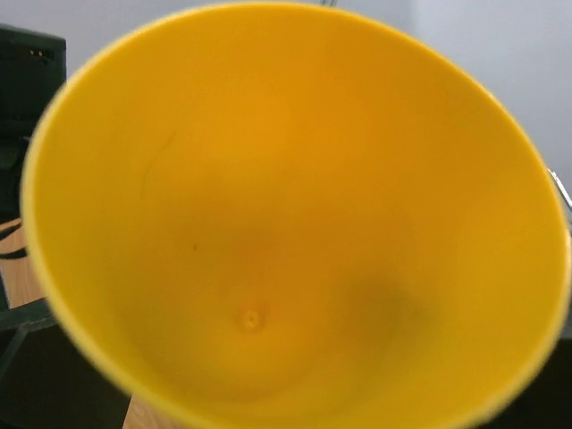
<question>From the camera's point of view, is pixel x=29, y=344 more than 100 mm away? Reply YES or NO.</question>
<answer>NO</answer>
<question>camera distance: pixel x=515, y=24 less than pixel x=20, y=157? Reply YES or NO.</question>
<answer>NO</answer>
<question>I'm trying to figure out how much farther back pixel x=503, y=33 is than pixel x=47, y=398. Any idea in mm? Digits only.</question>
<answer>560</answer>
<question>the depth at pixel x=487, y=40 in mm? Digits only.</question>
<answer>656</answer>
<question>Find the depth of pixel x=39, y=399. [mm] Digits only.</question>
<answer>75</answer>
